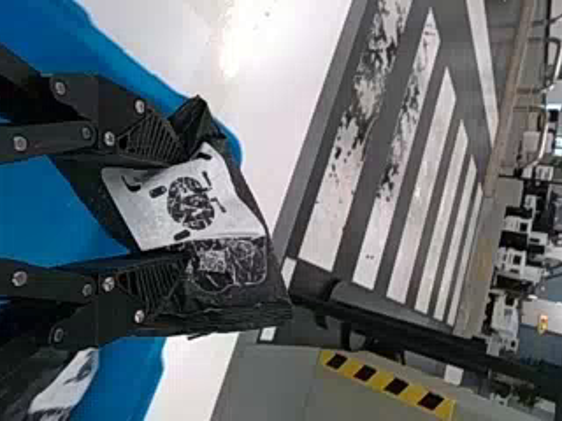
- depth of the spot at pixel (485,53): 4.69 m
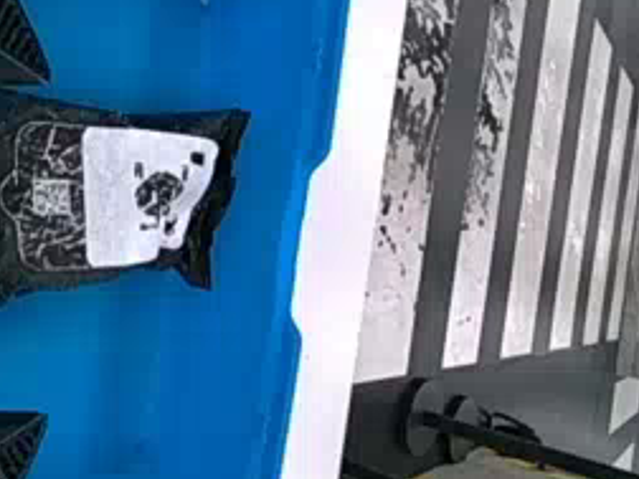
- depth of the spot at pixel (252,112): 0.28 m
